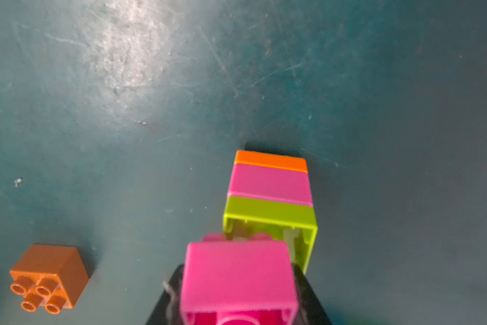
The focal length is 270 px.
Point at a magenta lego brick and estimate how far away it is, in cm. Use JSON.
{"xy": [255, 182], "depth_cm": 11.3}
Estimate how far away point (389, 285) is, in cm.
16.4
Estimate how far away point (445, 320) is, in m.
0.17
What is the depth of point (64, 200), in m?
0.17
